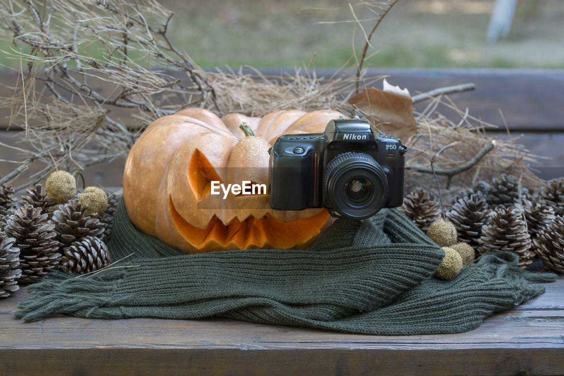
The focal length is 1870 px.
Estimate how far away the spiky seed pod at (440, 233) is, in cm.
210.1
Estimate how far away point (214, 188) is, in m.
2.063
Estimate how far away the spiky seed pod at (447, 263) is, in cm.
203.3
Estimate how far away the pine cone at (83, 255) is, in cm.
204.2
